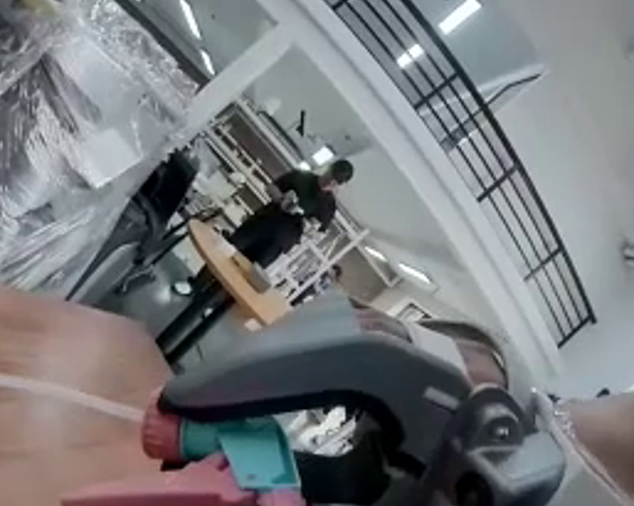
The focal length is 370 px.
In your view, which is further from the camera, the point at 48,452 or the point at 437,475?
the point at 48,452

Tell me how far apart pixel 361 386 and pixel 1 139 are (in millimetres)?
515

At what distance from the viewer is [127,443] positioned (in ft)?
1.095

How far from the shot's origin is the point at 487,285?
411.0 cm

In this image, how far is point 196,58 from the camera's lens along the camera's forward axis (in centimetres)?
466.7

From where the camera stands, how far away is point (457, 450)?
11.1 cm

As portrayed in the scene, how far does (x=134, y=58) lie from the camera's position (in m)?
0.459

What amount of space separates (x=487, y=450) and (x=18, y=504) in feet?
1.011

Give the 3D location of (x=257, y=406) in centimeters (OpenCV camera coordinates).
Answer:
(-2.0, 5.2, 11.7)

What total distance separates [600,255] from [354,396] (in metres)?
5.536

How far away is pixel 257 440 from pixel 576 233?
526.6cm

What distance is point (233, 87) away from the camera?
11.521 feet

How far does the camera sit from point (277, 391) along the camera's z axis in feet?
0.384

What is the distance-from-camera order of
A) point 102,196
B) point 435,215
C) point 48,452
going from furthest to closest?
1. point 435,215
2. point 102,196
3. point 48,452

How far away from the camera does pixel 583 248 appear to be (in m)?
4.265

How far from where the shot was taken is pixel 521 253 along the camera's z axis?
4.176m

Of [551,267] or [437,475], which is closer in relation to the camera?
[437,475]

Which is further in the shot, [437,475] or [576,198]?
[576,198]

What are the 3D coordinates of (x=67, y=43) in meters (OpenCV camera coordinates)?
(-0.258, -0.238, 0.337)

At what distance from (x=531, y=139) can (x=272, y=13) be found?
10.248 feet

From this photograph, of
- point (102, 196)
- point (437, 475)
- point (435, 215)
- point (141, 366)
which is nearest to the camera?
point (437, 475)

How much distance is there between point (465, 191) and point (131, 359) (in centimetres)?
402.0

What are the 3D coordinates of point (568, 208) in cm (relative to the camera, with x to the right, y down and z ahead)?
(307.4, -63.3, 423.3)
